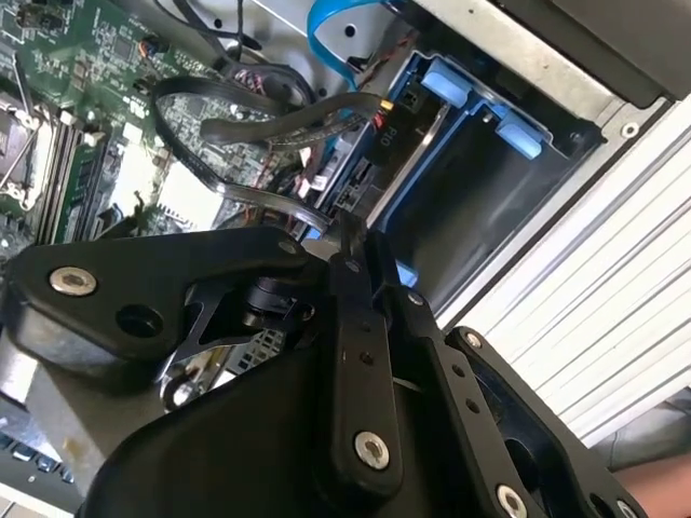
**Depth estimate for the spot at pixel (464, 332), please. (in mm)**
118 millimetres.

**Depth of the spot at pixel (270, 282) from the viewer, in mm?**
105 millimetres.

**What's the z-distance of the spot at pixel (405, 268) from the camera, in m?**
0.184 metres.

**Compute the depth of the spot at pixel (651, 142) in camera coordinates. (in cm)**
28.1 centimetres.

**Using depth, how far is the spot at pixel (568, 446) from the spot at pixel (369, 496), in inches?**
2.1 inches.

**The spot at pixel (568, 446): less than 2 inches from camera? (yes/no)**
No.

